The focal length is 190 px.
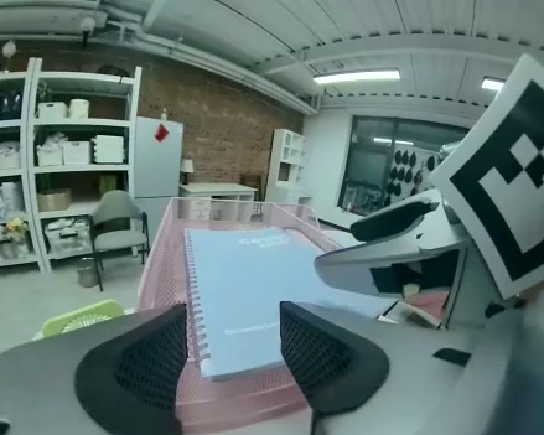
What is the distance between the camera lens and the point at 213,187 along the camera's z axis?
2606 millimetres

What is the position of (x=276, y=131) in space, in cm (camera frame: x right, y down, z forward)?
(14.1, -173.6, 364.7)

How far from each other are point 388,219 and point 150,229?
7.290ft

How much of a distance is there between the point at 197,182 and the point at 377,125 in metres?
3.779

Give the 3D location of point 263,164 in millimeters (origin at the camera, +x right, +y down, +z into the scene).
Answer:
(-158, -1083, 3737)

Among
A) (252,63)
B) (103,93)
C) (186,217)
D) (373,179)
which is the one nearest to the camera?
(186,217)

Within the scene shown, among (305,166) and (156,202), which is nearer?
(156,202)

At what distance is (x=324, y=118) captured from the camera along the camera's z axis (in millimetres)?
4074

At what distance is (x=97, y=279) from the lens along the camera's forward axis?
1.195 meters

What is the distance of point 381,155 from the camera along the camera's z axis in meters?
3.664

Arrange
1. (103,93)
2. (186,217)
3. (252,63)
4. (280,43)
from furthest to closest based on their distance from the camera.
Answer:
(252,63) > (280,43) > (103,93) > (186,217)

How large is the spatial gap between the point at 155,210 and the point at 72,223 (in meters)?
0.874

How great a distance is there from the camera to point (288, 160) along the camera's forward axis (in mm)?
3836

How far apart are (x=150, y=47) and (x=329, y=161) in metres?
3.876

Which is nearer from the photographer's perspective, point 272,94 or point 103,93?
point 103,93

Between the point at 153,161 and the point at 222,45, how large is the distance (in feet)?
6.926

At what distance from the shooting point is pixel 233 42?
2.053 m

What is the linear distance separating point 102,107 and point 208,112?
151.5 centimetres

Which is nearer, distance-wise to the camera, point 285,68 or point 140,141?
point 140,141

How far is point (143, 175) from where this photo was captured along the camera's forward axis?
160.2 cm

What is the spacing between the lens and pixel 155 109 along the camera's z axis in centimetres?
192.2

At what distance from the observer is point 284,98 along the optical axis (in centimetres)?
326.6

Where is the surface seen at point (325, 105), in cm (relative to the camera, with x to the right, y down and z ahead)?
(128.7, -250.1, 391.6)
